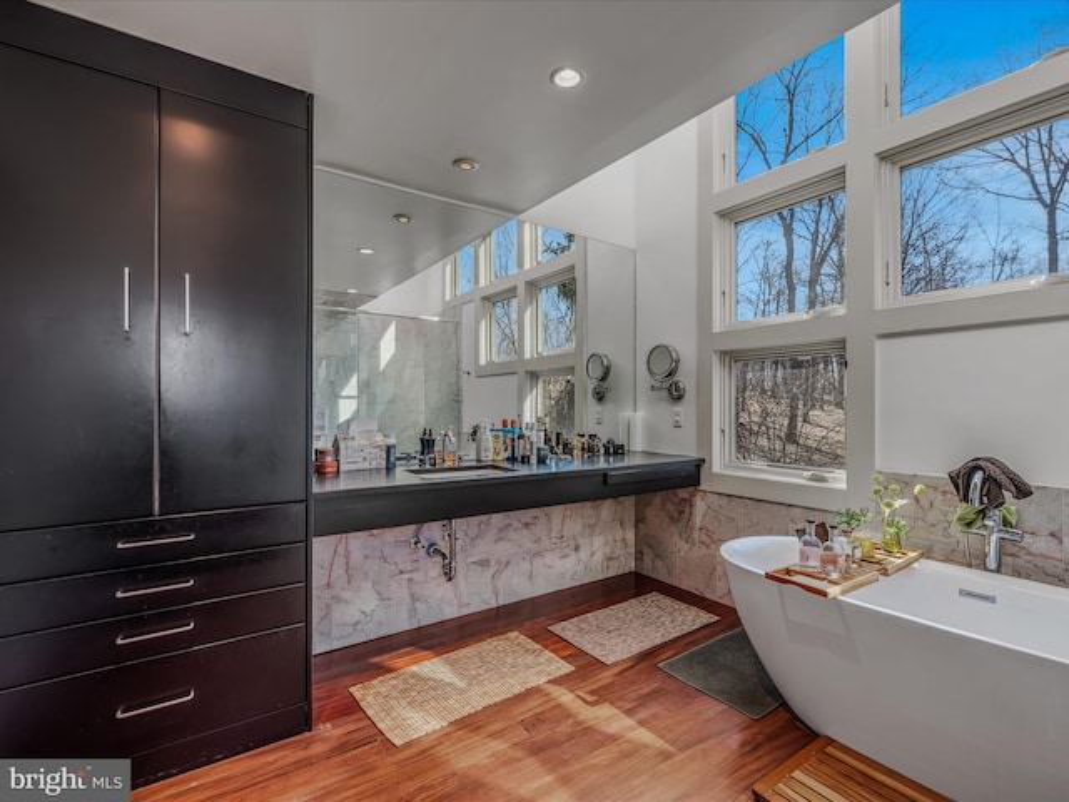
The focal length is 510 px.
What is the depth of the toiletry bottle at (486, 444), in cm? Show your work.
Edges: (484, 423), (487, 460)
Real span ≈ 23.5 cm
Span in the image = √((487 − 484)² + (460 − 423)²) = 37 px
Distance from the camera = focal length × real span ÷ span in the image = 510 × 23.5 ÷ 37 = 323.9 cm
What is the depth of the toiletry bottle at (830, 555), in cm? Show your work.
Edges: (828, 530), (833, 580)
Real span ≈ 19.6 cm
Span in the image = √((833 − 828)² + (580 − 530)²) = 50 px
Distance from the camera = focal length × real span ÷ span in the image = 510 × 19.6 ÷ 50 = 199.9 cm
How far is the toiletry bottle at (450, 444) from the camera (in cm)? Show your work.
Edges: (448, 427), (452, 467)
Real span ≈ 23.8 cm
Span in the image = √((452 − 448)² + (467 − 427)²) = 40 px
Distance from the camera = focal length × real span ÷ span in the image = 510 × 23.8 ÷ 40 = 303.4 cm
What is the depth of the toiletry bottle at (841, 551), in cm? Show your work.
Edges: (839, 526), (842, 577)
Real span ≈ 20.8 cm
Span in the image = √((842 − 839)² + (577 − 526)²) = 51 px
Distance from the camera = focal length × real span ÷ span in the image = 510 × 20.8 ÷ 51 = 208.0 cm
